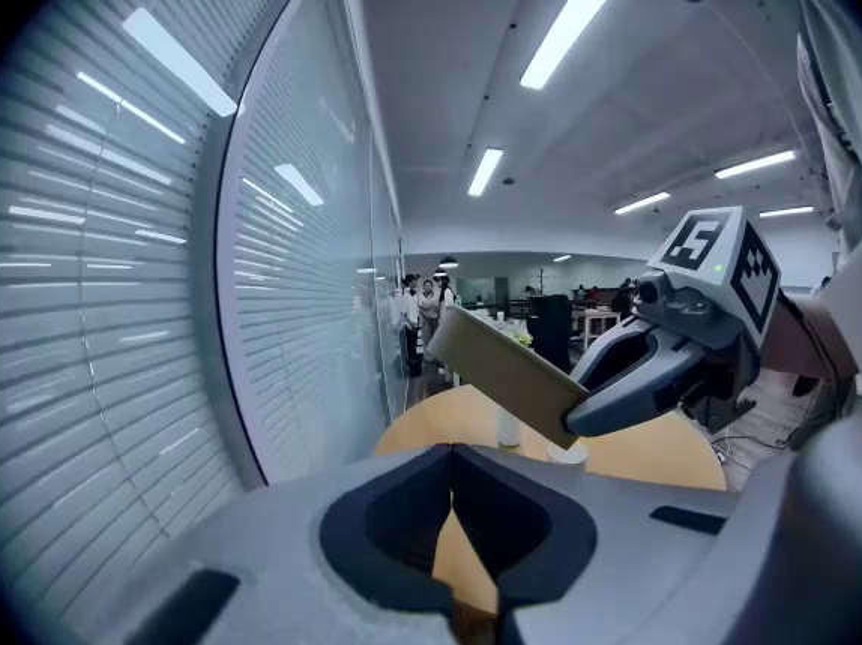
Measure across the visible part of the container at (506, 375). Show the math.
Real size ≈ 4.7 cm
Edges: (494, 401), (529, 348)
Size in pixels = √((529 - 494)² + (401 - 348)²) = 64 px
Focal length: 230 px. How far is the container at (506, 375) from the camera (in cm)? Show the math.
Distance = focal length × real size / size in pixels = 230 × 4.7 / 64 = 16.9 cm
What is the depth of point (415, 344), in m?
4.157
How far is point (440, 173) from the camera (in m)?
3.971
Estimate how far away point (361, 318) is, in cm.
108.0
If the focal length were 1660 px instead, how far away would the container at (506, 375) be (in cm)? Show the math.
Distance = focal length × real size / size in pixels = 1660 × 4.7 / 64 = 121.9 cm
